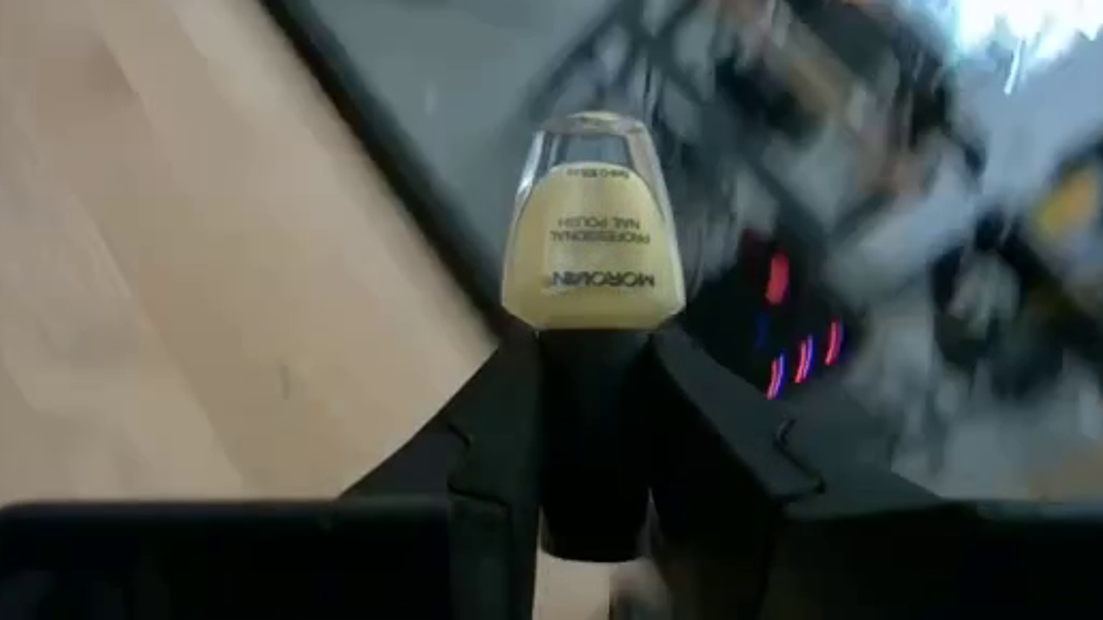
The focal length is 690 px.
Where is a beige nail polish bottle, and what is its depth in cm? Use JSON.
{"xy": [582, 244], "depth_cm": 9.6}
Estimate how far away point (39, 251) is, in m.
0.25
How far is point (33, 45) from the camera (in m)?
0.30
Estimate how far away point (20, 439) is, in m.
0.21
